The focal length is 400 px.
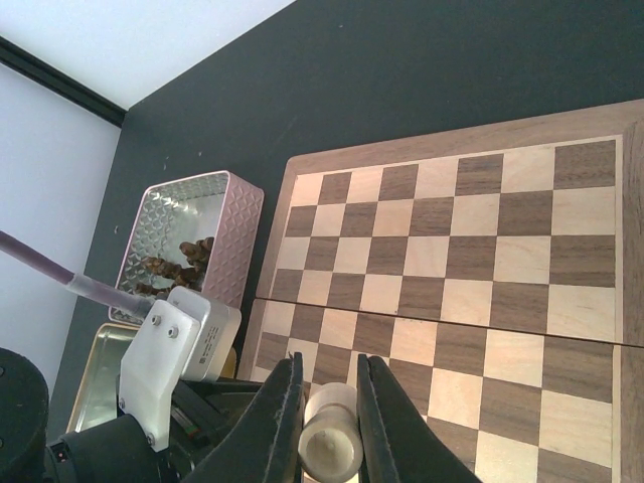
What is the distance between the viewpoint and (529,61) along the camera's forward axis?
0.986 feet

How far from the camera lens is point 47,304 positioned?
0.670m

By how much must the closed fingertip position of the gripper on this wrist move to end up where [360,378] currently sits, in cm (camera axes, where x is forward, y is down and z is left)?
(-1.5, -0.5, -0.6)

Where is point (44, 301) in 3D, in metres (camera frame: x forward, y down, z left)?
(0.668, 0.101, 0.468)

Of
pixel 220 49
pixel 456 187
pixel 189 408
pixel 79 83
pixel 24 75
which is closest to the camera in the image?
pixel 189 408

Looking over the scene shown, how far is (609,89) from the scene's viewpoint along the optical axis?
10.29 inches

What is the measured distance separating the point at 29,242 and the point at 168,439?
2.074 feet

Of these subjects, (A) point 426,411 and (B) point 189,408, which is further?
(A) point 426,411

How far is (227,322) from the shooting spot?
0.690ft

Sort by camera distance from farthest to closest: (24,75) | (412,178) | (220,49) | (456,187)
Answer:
(24,75) > (220,49) > (412,178) > (456,187)

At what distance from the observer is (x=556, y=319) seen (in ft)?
0.710

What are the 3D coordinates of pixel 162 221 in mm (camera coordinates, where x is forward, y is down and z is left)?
(520, -28, 206)

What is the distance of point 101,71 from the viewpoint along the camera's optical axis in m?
0.726

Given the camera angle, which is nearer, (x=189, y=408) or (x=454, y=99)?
(x=189, y=408)

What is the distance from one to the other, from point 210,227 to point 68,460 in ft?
1.043

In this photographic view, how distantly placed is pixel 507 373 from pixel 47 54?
858 mm

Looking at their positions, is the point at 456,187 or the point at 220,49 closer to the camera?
the point at 456,187

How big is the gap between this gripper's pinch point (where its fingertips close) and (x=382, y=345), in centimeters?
18.6

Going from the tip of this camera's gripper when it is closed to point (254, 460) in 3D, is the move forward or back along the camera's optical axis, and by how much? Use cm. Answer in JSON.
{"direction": "back", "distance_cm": 4.3}

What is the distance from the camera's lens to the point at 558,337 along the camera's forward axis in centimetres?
21.3

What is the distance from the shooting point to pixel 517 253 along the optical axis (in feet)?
0.787

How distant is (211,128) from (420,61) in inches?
12.19

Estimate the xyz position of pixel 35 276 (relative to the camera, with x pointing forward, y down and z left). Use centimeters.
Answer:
(66.3, 5.7, 48.0)

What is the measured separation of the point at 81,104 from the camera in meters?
0.762

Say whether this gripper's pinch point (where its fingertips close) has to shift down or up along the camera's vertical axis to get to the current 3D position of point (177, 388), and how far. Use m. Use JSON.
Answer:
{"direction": "down", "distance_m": 0.050}

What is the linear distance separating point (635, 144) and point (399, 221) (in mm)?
146

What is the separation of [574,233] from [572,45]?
15.7 centimetres
